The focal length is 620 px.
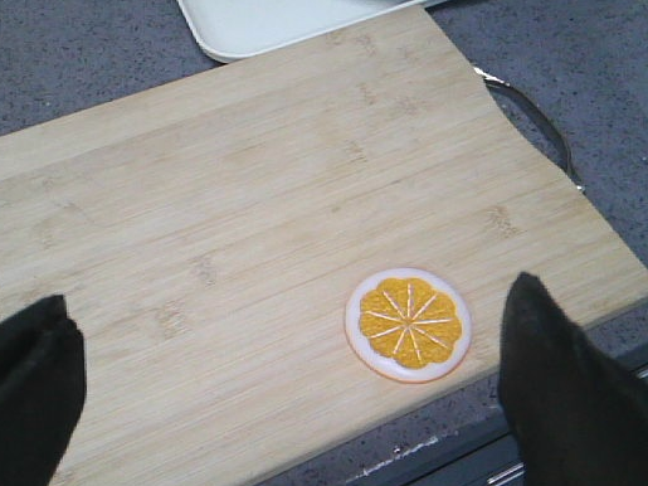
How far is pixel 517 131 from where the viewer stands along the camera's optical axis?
1.171ft

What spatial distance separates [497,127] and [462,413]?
0.17 m

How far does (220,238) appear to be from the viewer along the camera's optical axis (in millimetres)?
323

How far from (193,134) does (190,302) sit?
0.11m

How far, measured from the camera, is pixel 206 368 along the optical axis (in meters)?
0.29

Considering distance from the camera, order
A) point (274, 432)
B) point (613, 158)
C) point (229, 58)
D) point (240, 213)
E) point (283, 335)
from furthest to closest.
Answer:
point (229, 58)
point (613, 158)
point (240, 213)
point (283, 335)
point (274, 432)

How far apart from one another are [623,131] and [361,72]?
0.16 m

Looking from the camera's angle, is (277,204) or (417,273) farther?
(277,204)

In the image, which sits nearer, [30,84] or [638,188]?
[638,188]

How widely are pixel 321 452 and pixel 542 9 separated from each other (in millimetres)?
340

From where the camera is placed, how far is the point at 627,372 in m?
0.08

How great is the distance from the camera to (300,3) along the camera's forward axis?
0.44m

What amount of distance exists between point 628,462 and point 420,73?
13.13 inches

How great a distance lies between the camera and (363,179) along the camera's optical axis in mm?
341

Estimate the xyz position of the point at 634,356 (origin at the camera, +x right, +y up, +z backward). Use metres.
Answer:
(0.150, -0.055, -0.307)

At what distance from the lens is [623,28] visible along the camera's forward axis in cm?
42.1

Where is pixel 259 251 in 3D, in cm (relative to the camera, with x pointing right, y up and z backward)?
(-3.3, -0.4, -31.9)

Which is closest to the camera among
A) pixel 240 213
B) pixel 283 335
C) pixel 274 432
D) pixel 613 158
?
pixel 274 432

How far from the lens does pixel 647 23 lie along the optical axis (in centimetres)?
42.3

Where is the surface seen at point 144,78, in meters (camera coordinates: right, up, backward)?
(-0.121, 0.111, -0.409)

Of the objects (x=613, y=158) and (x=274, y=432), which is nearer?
(x=274, y=432)

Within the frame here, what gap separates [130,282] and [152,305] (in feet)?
0.06

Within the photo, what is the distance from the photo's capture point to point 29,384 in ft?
0.28
